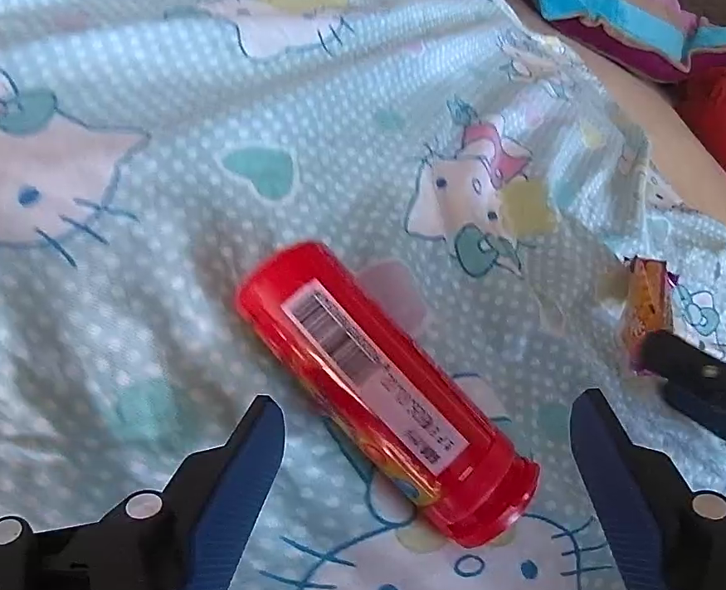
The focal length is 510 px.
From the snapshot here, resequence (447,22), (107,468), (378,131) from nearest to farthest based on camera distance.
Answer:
(107,468), (378,131), (447,22)

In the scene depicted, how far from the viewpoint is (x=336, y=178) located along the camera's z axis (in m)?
0.20

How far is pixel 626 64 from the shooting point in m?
0.65

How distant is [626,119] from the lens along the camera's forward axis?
450 mm

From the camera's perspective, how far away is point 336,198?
0.19 metres

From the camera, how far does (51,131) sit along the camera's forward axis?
14.4cm

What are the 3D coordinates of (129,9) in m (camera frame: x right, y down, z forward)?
(-0.114, -0.132, 0.197)

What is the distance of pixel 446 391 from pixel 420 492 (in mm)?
27

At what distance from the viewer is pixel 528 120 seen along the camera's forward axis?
0.985ft

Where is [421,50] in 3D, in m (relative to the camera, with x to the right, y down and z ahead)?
(0.032, -0.144, 0.275)

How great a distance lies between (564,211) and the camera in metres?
0.26

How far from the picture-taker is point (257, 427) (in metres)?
0.10

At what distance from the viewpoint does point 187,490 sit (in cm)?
8.2

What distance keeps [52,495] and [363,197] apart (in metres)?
0.15

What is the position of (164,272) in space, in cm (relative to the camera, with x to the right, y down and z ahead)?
(-5.8, -0.6, 14.2)

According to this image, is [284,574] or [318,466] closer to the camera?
[284,574]

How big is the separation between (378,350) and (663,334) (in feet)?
0.46

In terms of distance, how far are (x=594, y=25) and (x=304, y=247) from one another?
0.64 meters

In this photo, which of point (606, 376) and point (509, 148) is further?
point (509, 148)

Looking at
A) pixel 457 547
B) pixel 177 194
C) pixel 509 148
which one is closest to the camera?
pixel 457 547

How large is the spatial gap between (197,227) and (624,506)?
139mm

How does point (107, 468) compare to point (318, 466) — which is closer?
point (107, 468)

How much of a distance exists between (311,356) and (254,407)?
23 mm
